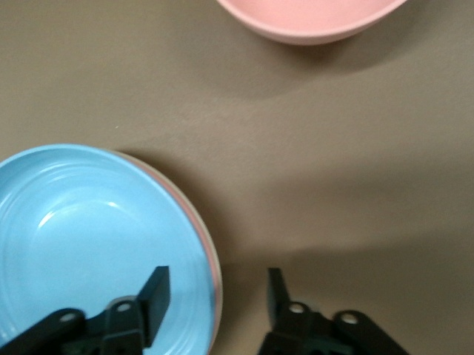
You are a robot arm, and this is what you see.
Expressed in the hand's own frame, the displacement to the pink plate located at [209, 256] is 0.8 centimeters to the left, 0.8 centimeters up and 2.1 centimeters forward.
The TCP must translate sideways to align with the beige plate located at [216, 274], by 0.3 centimeters to the left.
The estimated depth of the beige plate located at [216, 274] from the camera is 18.6 centimeters.
